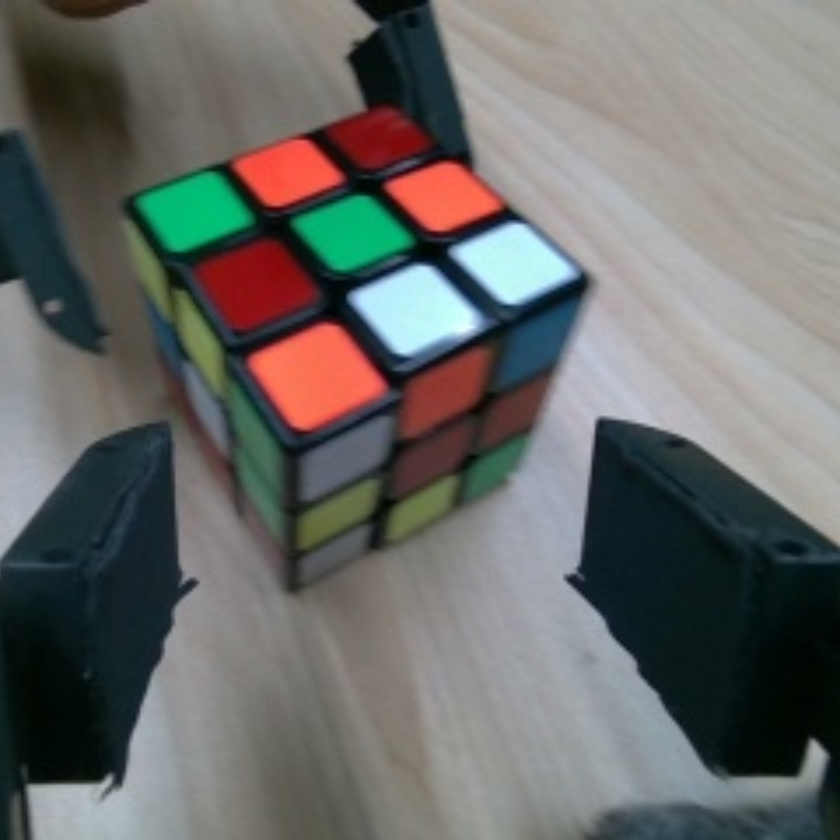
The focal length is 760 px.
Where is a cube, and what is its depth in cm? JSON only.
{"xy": [362, 295], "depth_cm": 11.4}
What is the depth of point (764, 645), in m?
0.07
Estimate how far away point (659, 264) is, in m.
0.20
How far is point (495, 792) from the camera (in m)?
0.13
